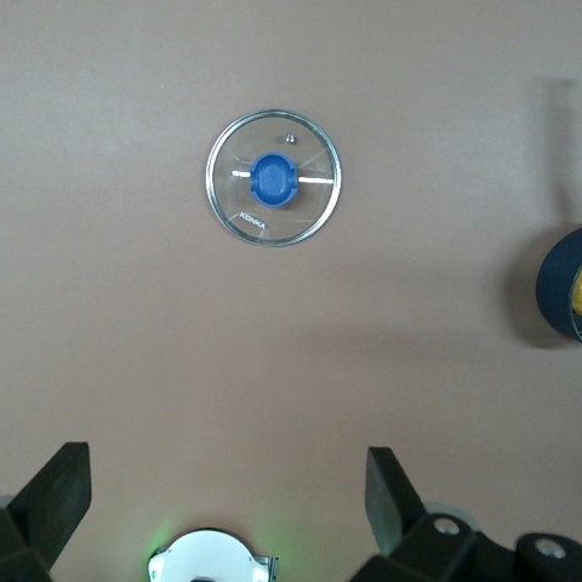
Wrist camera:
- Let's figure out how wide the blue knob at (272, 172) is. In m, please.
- ~0.054 metres
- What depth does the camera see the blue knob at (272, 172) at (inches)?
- ~21.8 inches
